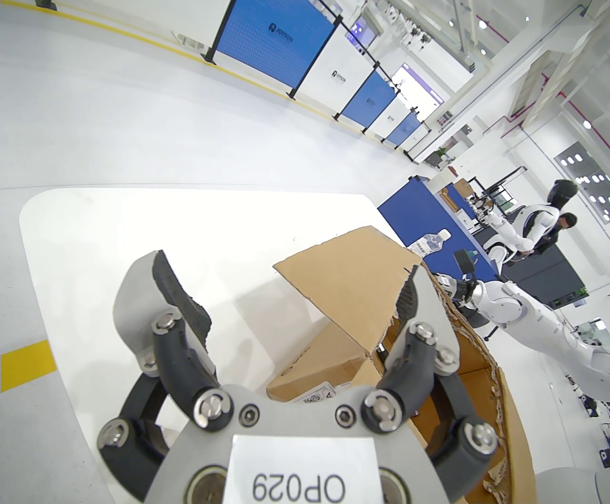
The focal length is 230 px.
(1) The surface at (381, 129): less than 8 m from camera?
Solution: yes
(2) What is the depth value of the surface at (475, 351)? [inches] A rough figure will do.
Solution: 15 in
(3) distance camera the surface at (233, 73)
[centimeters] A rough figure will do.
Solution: 257 cm
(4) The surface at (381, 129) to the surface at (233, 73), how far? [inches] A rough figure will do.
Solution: 163 in
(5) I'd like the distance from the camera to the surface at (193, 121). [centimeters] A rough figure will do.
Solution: 160 cm
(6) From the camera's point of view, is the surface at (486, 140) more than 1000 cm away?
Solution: no
